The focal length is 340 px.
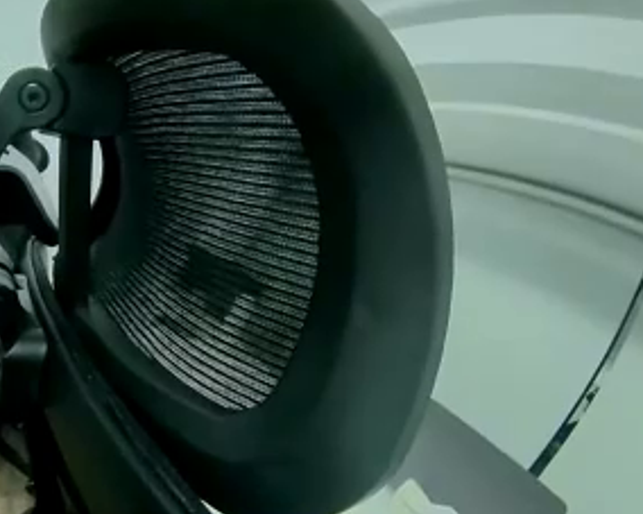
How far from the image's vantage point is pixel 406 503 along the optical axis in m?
0.615

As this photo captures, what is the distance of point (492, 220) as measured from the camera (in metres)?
1.182

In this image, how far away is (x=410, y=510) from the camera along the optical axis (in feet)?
1.967

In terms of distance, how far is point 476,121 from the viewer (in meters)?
1.175

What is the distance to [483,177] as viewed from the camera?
1264 mm

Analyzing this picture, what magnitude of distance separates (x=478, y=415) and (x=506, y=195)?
2.350 ft

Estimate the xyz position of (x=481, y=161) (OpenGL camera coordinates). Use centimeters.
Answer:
(55.7, 34.7, -125.6)

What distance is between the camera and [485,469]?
0.650 meters

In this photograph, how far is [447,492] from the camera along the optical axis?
2.063 ft

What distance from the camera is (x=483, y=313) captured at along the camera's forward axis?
1.062 metres

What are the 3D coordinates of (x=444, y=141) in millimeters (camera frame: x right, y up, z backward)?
(442, 420, -1295)

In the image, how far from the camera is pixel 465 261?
117.5 cm

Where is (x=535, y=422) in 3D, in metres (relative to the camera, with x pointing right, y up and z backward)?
(0.606, -0.394, -0.832)
